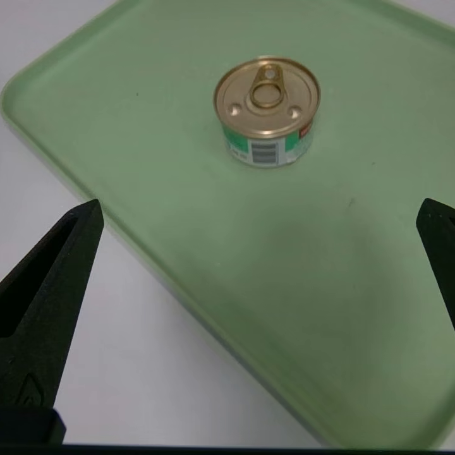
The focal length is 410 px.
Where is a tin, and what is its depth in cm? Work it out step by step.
Pixel: (267, 112)
Edges: (266, 57), (266, 166)
Size in the image = 166 − 57 = 109 px
True size ≈ 7.1 cm
Depth = focal length × true size / size in the image = 410 × 7.1 / 109 = 26.7 cm
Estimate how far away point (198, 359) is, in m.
0.225
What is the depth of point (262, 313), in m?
0.230
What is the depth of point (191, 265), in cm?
24.9
